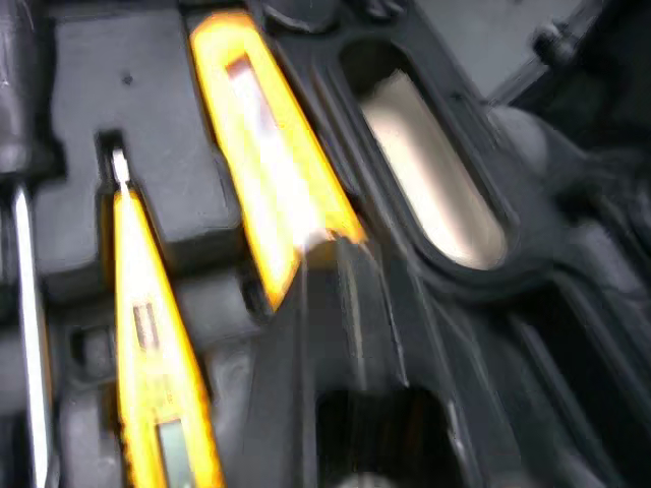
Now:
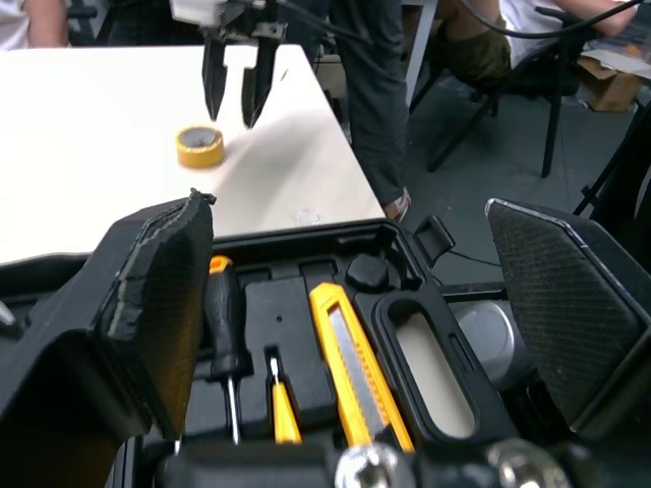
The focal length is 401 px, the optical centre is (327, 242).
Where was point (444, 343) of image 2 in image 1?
[443, 111]
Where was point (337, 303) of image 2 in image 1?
[240, 47]
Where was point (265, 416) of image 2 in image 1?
[95, 254]
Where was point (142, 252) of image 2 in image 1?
out of view
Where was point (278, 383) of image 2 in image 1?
[126, 195]
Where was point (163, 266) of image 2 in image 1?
out of view
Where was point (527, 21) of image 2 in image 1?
out of view
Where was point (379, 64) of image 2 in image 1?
out of view
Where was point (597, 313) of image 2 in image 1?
on the gripper
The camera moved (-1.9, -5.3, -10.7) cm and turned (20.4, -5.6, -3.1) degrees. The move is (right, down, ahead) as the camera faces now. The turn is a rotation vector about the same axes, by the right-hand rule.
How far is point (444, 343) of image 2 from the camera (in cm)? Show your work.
In image 1: (443, 111)
Lens distortion: small
With the camera's turn undone = (443, 111) rotated by (-20.4, 5.6, 3.1) degrees = (484, 264)
Shift in y = 264 - 343 = -79 px
Pixels from centre = 264 - 242 = 22 px
Depth = (focal length * move down - pixels from centre * move ahead) / shift = (401 * (-5.3) - 22 * (-10.7)) / (-79) = (-2125.3 - (-235.4)) / (-79) = -1889.9 / (-79) = 23.9 cm
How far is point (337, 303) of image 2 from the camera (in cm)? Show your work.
In image 1: (240, 47)
Lens distortion: small
With the camera's turn undone = (240, 47) rotated by (-20.4, 5.6, 3.1) degrees = (293, 202)
Shift in y = 202 - 303 = -101 px
Pixels from centre = 202 - 242 = -40 px
Depth = (focal length * move down - pixels from centre * move ahead) / shift = (401 * (-5.3) - (-40) * (-10.7)) / (-101) = (-2125.3 - 428) / (-101) = -2553.3 / (-101) = 25.3 cm
